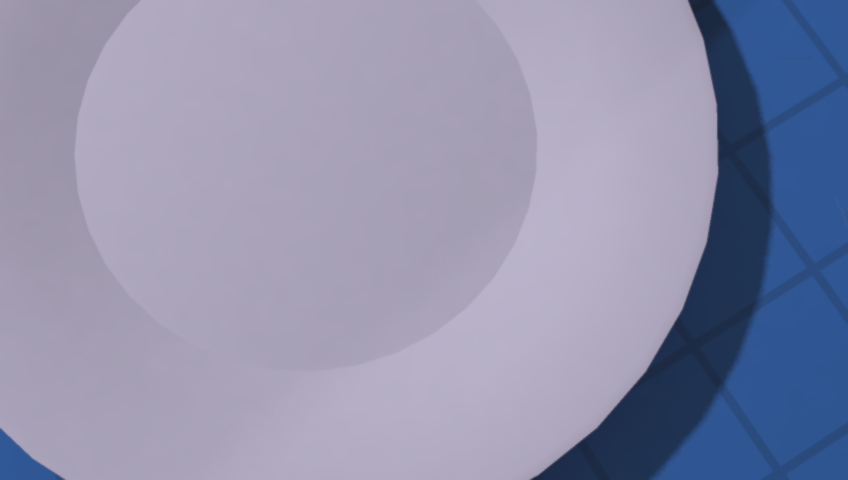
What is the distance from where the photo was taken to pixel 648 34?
46.9 centimetres

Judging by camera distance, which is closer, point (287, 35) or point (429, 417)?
point (429, 417)

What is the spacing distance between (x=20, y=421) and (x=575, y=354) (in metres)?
0.15

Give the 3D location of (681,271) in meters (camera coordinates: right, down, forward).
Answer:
(0.072, 0.009, 0.447)

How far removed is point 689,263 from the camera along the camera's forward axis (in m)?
0.45

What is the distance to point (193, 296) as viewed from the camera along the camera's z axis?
0.46 metres

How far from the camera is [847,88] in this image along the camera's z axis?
1.588 feet

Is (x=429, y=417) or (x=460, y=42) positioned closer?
(x=429, y=417)

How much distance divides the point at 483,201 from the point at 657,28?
72 millimetres

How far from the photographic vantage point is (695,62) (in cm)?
46.4

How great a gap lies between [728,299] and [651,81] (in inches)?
2.65

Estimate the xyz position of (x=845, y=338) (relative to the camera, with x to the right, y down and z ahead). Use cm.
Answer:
(12.2, 2.9, 46.4)

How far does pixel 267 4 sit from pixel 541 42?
0.08 m

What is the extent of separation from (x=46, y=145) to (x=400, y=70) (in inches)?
4.19

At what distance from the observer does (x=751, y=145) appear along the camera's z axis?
479 millimetres

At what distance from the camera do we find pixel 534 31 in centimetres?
48.0

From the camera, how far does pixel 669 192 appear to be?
456 mm

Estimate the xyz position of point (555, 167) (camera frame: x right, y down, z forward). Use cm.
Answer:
(3.9, -2.1, 47.0)

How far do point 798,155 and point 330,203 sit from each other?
140 millimetres

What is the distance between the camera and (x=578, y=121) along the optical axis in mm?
471
